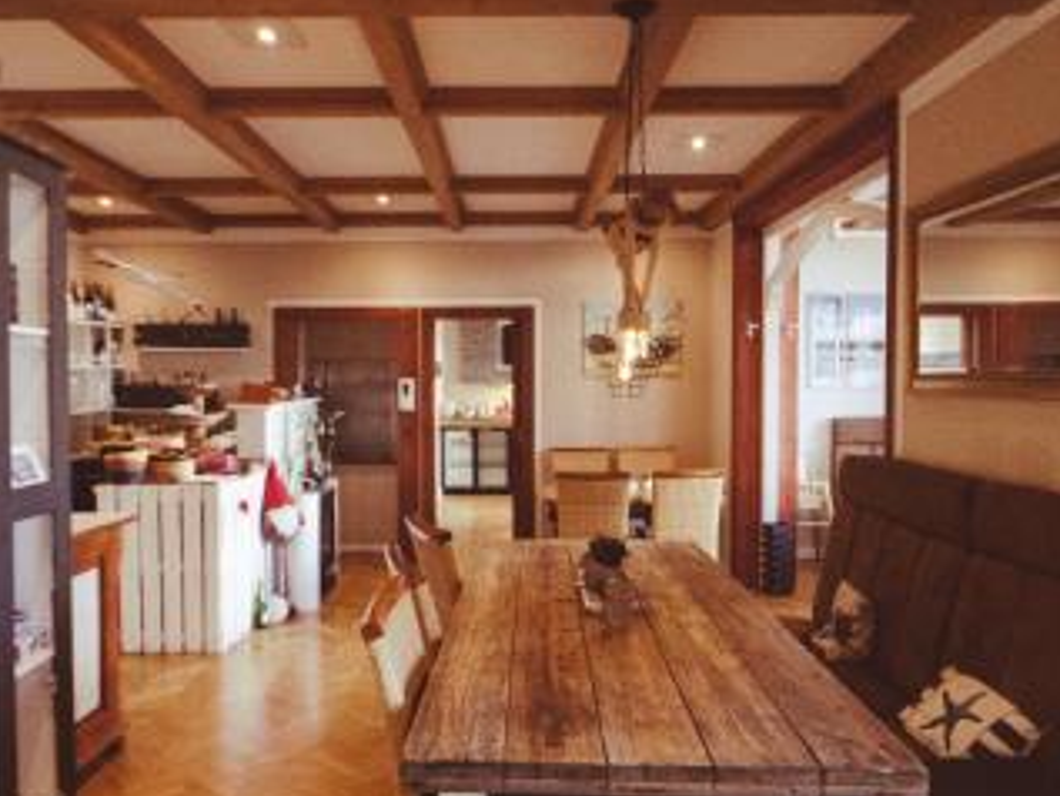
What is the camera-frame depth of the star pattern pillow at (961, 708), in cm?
232.8
